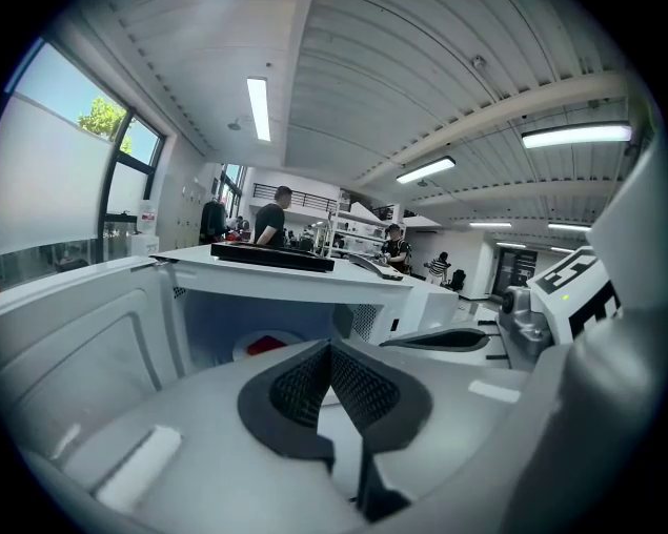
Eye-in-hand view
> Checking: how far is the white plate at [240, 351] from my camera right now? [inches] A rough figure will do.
Approximately 10 inches.
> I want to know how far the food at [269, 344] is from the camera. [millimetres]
Approximately 298 millimetres.
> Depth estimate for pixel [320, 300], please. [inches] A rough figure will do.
The camera is 7 inches from pixel [320, 300].
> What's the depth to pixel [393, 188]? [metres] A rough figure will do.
About 3.31 metres from the camera.
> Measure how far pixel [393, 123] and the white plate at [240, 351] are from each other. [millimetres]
Close to 2570 millimetres.
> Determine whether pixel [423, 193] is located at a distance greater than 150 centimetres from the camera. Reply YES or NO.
YES
